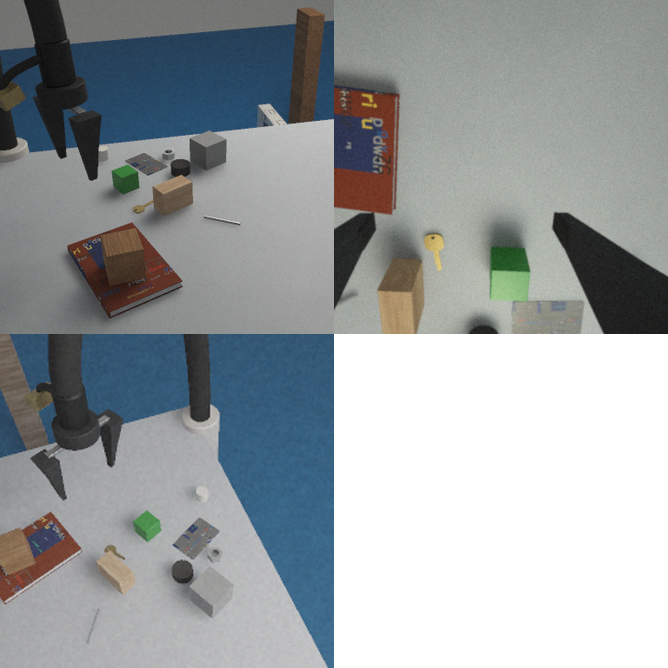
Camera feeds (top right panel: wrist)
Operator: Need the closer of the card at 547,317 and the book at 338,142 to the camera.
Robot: the book
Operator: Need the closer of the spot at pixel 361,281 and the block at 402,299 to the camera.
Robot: the block at 402,299
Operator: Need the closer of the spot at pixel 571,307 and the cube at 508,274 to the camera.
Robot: the cube at 508,274
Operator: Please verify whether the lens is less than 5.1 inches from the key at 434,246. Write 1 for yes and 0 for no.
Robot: 0
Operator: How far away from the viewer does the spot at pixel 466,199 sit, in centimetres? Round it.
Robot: roughly 27 centimetres
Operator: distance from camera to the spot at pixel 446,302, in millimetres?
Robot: roughly 316 millimetres
